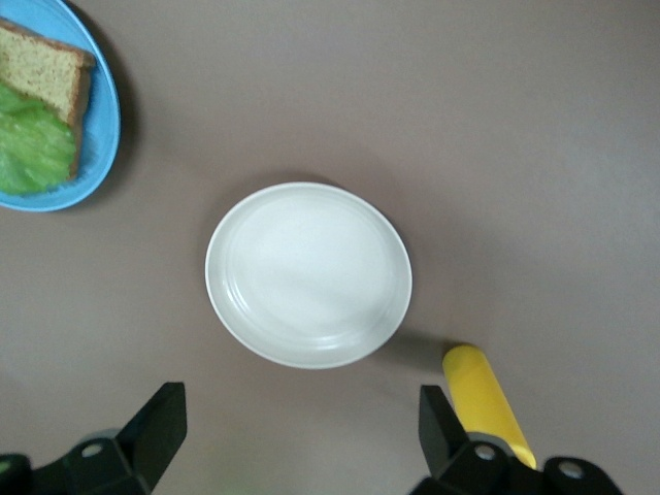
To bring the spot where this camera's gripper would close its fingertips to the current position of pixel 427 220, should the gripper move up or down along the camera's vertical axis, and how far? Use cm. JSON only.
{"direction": "up", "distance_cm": 8.7}

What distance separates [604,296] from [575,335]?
0.051m

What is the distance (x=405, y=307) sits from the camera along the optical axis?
386mm

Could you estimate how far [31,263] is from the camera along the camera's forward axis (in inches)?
16.66

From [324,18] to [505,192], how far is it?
8.52 inches

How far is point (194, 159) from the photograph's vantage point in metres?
0.367

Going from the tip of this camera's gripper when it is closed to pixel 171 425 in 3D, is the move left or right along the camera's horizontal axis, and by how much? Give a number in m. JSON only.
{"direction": "left", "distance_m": 0.045}

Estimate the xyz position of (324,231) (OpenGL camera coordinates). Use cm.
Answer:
(-0.8, 1.7, -38.2)

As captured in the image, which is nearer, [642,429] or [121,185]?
[121,185]

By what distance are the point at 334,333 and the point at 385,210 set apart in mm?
142

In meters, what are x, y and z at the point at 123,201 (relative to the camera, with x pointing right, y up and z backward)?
(-0.205, 0.047, -0.389)

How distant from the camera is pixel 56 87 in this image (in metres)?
0.327

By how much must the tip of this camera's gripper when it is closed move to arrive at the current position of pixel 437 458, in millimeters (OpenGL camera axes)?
(43, -5, 42)

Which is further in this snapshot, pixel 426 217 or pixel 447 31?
pixel 426 217

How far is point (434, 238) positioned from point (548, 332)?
0.541 feet

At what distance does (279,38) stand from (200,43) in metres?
0.067

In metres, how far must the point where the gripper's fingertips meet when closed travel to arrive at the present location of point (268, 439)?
0.392

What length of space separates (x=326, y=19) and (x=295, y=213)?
164mm

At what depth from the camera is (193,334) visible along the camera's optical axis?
17.55 inches

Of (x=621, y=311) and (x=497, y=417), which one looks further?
(x=621, y=311)

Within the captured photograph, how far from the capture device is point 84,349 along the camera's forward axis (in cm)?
46.4

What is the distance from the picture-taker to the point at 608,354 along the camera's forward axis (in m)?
0.423

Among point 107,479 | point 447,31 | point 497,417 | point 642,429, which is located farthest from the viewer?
point 642,429

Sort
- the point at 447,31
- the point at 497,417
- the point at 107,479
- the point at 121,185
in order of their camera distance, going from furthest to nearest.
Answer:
1. the point at 121,185
2. the point at 497,417
3. the point at 447,31
4. the point at 107,479

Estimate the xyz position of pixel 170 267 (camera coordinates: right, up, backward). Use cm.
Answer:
(-16.8, -1.9, -41.4)

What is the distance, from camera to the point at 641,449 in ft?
1.543

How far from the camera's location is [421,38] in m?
0.318
